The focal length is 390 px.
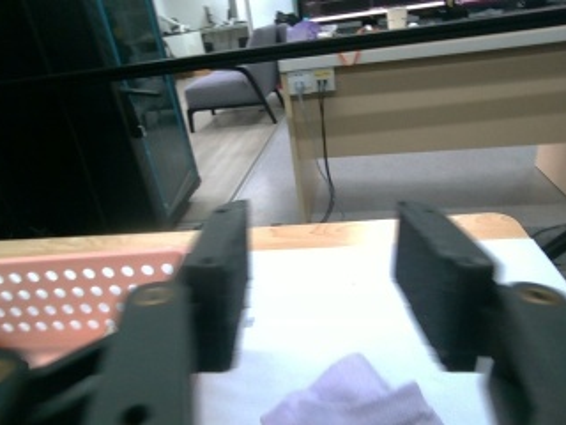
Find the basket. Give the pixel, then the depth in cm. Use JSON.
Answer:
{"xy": [32, 287], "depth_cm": 28.6}

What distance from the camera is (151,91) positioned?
5.247ft

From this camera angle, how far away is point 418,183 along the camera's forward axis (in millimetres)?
1960

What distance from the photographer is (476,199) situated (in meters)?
1.73

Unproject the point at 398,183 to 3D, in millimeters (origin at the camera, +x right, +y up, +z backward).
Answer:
(607, 153, -1998)

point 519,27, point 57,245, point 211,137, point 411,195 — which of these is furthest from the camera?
point 211,137

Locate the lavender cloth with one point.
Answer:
[352, 397]

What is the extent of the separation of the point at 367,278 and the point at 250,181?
1972mm

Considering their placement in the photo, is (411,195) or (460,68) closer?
(460,68)

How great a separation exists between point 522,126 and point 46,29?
5.279 ft

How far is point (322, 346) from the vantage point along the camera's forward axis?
27.5 centimetres

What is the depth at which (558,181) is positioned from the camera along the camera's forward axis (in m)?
1.69

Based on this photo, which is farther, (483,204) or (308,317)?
(483,204)

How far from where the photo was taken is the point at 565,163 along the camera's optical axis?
1623mm

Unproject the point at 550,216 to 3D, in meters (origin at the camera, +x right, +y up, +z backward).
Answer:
(1.080, -0.018, -1.511)

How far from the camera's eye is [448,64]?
51.00 inches

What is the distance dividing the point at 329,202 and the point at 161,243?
1.47 meters

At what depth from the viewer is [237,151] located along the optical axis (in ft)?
9.14

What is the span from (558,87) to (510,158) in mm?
775
